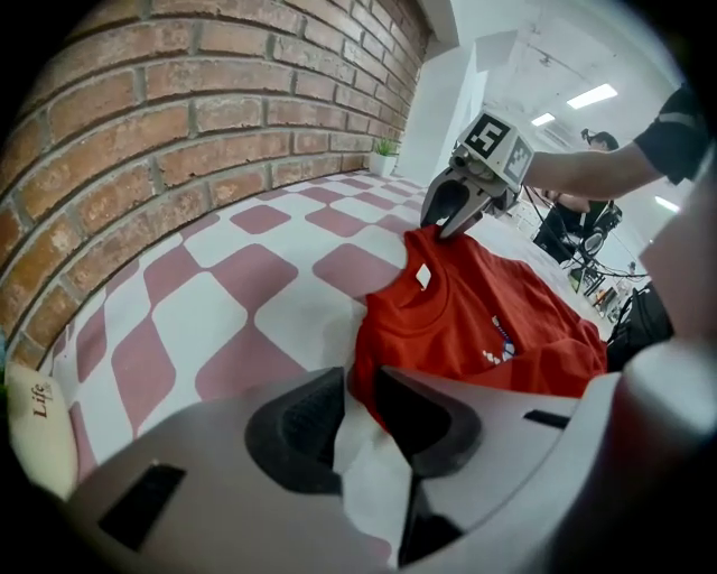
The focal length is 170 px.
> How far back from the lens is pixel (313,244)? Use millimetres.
Around 196 mm.
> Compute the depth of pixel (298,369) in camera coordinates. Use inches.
Around 4.2 in.
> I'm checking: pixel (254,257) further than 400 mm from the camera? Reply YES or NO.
NO.
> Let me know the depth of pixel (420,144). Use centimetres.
Around 63.1 cm.
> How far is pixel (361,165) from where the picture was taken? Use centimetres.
Around 50.4 cm.
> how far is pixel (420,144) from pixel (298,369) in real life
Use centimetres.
Around 95.4 cm.
